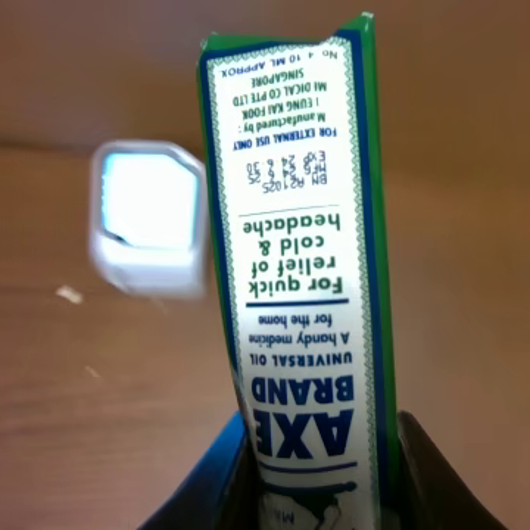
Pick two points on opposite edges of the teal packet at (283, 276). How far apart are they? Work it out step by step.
True size: about 2.4 cm
Edge pixels: (218, 280), (386, 270)
Size in the image = sqrt((386 - 218)^2 + (280 - 270)^2) = 168 px
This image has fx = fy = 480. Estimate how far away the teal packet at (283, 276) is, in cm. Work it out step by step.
Distance = focal length * true size / size in the image = 480 * 2.4 / 168 = 6.9 cm
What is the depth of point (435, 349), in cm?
46.8
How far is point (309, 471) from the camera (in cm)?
6.8
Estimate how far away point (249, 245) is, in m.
0.068
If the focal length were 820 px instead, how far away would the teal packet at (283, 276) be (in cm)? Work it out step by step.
Distance = focal length * true size / size in the image = 820 * 2.4 / 168 = 11.7 cm
